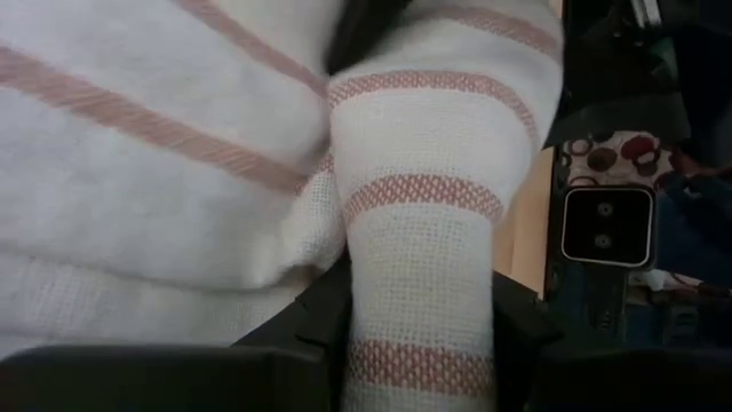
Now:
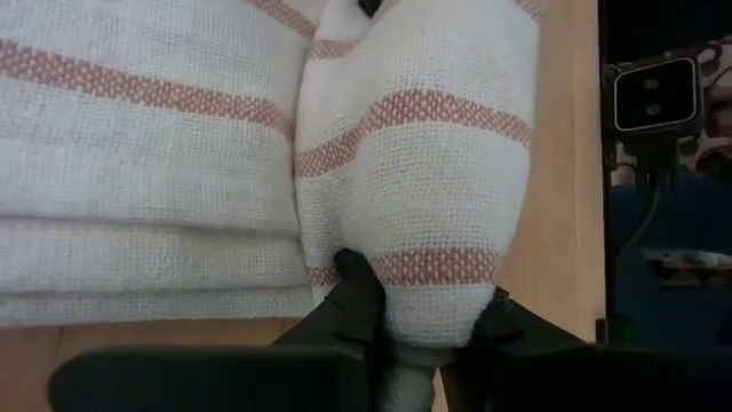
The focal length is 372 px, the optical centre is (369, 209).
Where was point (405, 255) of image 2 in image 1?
moved
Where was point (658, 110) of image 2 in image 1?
[608, 242]
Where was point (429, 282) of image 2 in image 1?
moved
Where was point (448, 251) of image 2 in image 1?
moved
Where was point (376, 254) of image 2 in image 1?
moved
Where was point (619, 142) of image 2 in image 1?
[560, 264]
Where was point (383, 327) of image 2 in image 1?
on the gripper
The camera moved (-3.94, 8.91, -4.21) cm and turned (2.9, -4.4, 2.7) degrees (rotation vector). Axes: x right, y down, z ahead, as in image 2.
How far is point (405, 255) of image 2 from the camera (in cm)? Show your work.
Match in image 1: it moved, so can't triangulate
Depth ≈ 7.9 cm
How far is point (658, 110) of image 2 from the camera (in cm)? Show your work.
Match in image 1: (608, 242)
Lens distortion: small
With the camera's turn undone = (608, 242) rotated by (-2.9, 4.4, -2.7) degrees = (654, 251)
Parallax in y = 251 − 110 = 141 px
Pixels from centre = 251 − 209 = 42 px
Depth = (focal length × move down − pixels from centre × move ahead) ÷ parallax = (372 × 8.91 − 42 × (-4.21)) ÷ 141 = (3314.52 − (-176.82)) ÷ 141 = 3491.34 ÷ 141 = 24.8 cm
